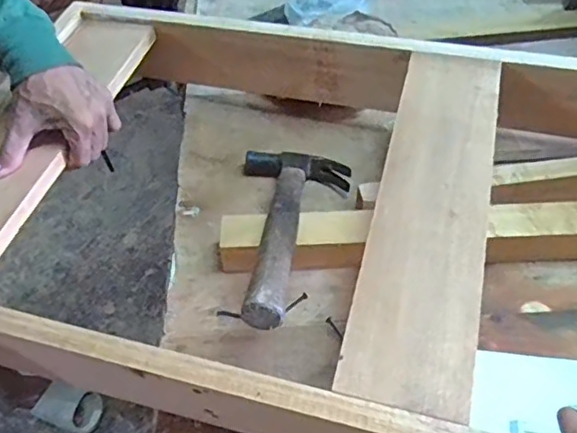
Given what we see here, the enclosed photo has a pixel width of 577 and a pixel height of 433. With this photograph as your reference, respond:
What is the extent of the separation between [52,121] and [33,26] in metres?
0.100

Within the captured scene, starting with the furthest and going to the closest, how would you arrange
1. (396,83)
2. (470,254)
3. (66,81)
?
(396,83), (66,81), (470,254)

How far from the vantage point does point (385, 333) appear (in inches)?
17.42

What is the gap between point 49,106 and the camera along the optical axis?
569mm

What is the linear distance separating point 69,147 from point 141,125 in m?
1.437

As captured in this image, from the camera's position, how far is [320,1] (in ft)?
3.044

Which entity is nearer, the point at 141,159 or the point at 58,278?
the point at 58,278

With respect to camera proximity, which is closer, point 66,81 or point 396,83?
point 66,81

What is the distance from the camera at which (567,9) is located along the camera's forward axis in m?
0.969

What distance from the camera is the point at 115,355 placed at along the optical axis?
44.1 cm

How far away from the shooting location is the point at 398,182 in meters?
0.540

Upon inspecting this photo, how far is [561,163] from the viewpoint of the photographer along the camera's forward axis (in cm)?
64.6

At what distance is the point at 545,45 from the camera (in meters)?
0.864

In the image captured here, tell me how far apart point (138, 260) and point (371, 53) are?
110.4cm

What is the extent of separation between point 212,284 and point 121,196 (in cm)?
127.1

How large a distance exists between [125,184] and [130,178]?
30 millimetres

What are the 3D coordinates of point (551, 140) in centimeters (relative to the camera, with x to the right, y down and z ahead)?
(33.1, -9.5, 70.7)

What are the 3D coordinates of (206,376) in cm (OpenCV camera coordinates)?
(-6.3, 12.2, 43.0)

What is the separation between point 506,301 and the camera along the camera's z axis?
59.2 centimetres

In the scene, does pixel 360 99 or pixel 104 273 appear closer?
pixel 360 99

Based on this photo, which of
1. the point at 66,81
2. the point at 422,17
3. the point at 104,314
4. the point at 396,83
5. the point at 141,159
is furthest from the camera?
the point at 141,159

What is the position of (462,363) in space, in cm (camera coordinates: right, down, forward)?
(13.2, 11.1, 42.5)

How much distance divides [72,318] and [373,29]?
107.5 centimetres
